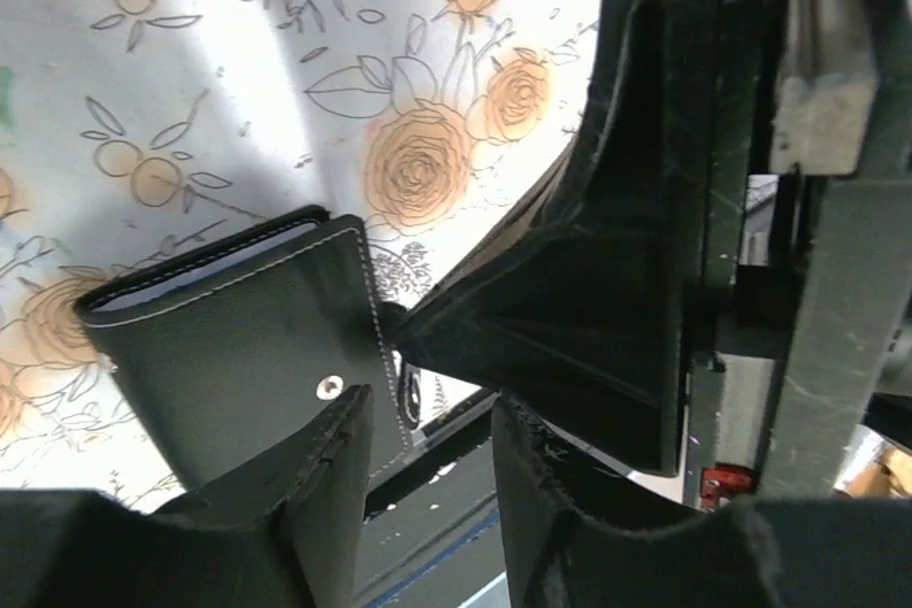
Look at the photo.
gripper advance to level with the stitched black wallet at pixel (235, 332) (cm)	2
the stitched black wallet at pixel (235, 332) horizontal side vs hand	left
